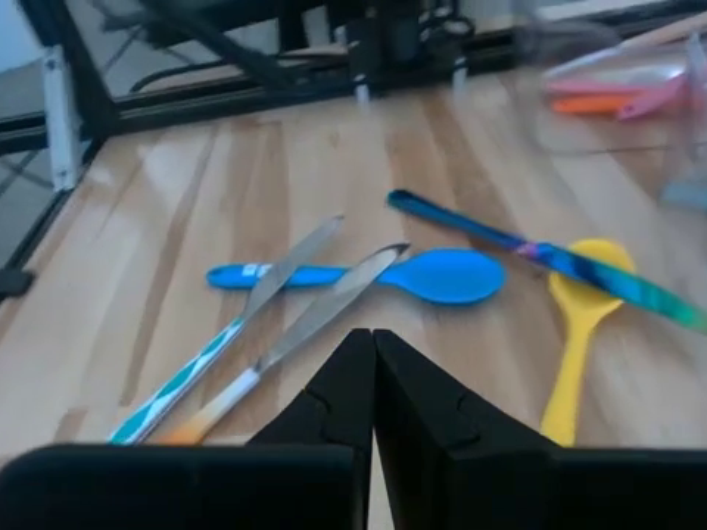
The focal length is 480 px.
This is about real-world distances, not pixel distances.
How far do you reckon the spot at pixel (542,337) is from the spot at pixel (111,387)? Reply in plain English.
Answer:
approx 26 centimeters
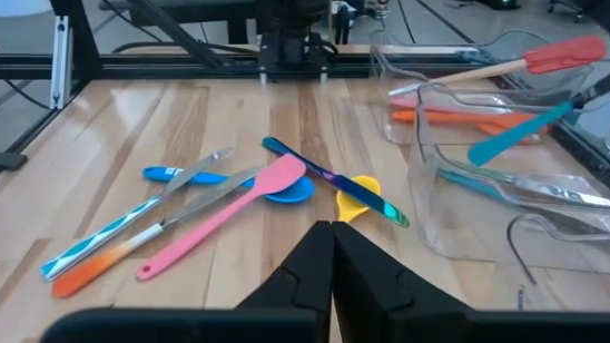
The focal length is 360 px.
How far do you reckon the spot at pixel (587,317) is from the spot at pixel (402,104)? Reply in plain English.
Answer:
approx 54 centimeters
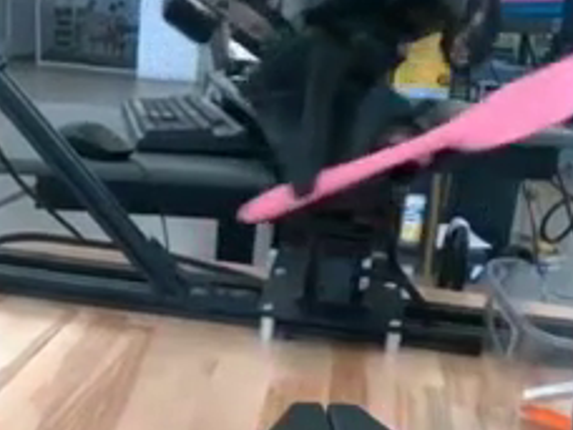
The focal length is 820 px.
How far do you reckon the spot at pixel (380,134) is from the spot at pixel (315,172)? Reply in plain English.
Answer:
approx 5 centimeters
